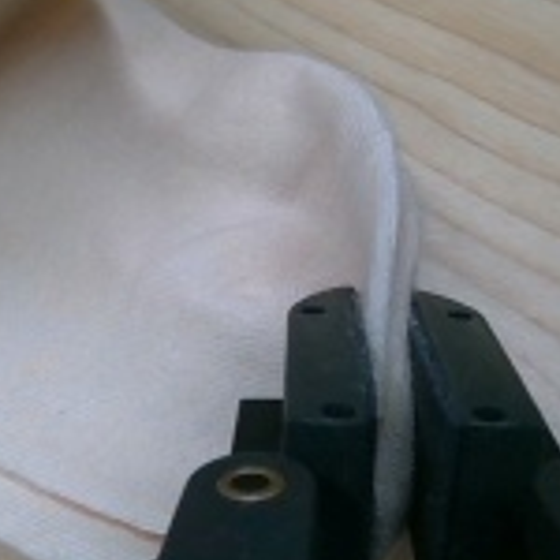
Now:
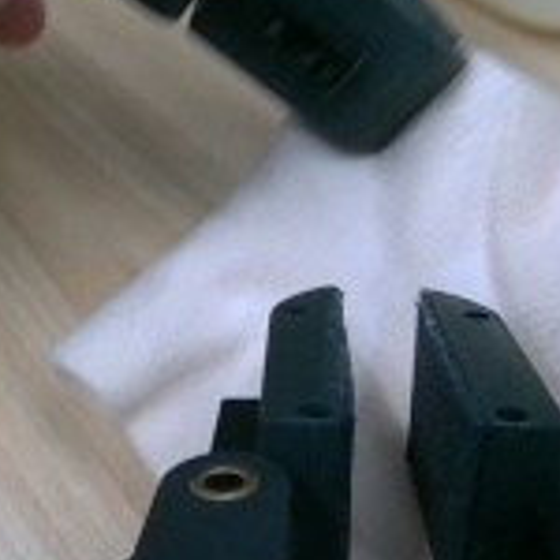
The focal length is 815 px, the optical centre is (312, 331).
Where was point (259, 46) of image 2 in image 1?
moved
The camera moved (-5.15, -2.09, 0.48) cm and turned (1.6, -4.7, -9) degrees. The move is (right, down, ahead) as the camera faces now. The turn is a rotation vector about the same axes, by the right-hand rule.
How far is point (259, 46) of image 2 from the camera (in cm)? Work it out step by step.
Same point in image 1: it moved, so can't triangulate
Depth ≈ 12.0 cm
